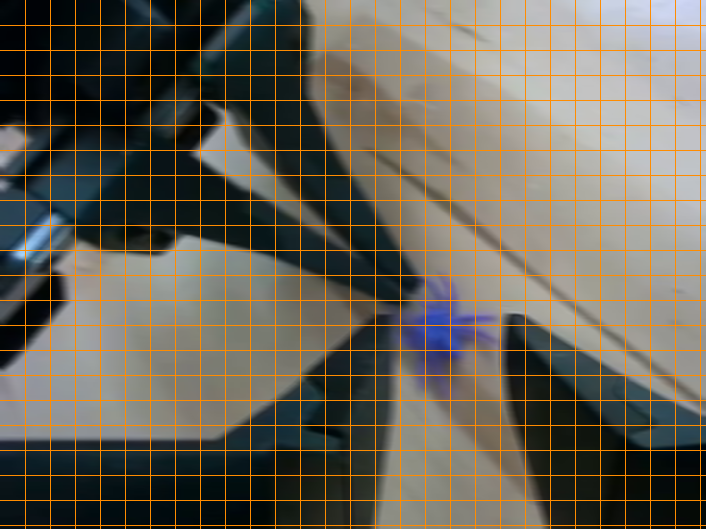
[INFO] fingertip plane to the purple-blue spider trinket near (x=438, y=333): 3.0 cm
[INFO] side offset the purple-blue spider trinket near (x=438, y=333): 0.3 cm left
